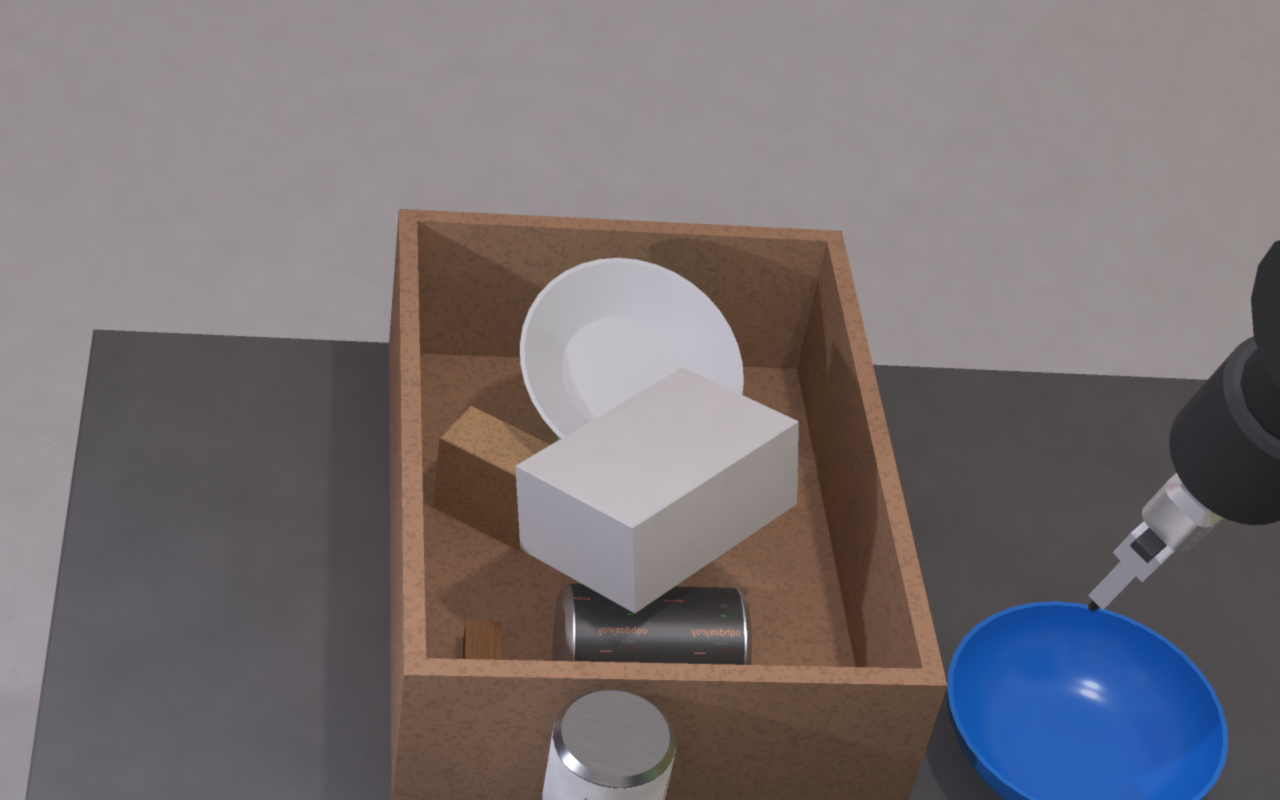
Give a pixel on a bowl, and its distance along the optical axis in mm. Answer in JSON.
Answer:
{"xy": [1083, 708], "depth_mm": 1433}

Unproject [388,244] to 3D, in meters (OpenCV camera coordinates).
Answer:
(-0.291, -0.180, 2.663)

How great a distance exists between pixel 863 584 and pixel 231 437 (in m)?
0.43

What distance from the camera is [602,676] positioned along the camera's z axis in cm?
125.0

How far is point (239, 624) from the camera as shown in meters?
1.40

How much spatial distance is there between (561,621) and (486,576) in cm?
10.6

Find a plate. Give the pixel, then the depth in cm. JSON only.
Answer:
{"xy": [619, 339], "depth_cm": 148.7}

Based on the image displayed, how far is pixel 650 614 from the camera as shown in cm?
134.6

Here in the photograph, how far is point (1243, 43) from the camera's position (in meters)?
3.23

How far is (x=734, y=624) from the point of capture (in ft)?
4.43

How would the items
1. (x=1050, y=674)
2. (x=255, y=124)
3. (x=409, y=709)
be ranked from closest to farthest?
(x=409, y=709) < (x=1050, y=674) < (x=255, y=124)

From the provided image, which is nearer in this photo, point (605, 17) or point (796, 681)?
point (796, 681)

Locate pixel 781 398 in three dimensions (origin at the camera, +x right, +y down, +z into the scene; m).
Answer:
(0.099, -0.001, 1.610)

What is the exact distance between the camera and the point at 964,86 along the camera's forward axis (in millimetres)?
3057

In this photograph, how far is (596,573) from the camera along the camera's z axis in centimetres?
132.3

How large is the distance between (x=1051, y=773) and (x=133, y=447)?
0.62 m

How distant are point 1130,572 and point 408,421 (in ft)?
1.58

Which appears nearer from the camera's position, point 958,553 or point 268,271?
point 958,553

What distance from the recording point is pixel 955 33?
10.333ft
